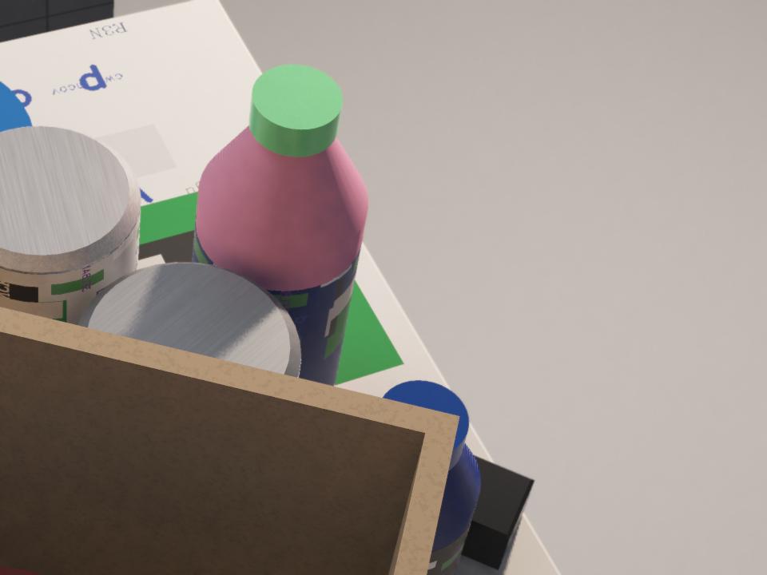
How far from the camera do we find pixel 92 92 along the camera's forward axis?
2.706 feet

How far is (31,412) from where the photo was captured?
1.809 feet

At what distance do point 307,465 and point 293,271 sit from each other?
0.356 ft

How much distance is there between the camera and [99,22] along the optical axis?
2.800 ft

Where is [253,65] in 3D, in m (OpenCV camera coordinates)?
(-0.059, -0.101, 0.849)

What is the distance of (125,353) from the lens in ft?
1.724

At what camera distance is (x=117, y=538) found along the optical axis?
59.5 cm

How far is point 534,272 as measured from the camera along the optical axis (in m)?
1.740

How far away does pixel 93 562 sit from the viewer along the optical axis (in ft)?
1.999

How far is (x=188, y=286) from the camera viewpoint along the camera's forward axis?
24.44 inches

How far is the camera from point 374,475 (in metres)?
0.542

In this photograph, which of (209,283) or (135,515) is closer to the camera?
(135,515)

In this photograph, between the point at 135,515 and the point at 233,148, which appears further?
the point at 233,148

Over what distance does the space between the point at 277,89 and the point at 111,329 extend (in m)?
0.095

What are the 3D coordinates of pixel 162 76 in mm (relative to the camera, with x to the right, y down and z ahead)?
(-99, -95, 837)

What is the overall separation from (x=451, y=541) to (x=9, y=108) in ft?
0.862

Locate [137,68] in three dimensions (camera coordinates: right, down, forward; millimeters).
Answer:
(-111, -98, 838)

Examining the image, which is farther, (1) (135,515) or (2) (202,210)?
(2) (202,210)

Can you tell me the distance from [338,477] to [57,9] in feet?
1.883

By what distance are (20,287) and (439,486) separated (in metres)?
0.177

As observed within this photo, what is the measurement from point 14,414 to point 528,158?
1.315 metres
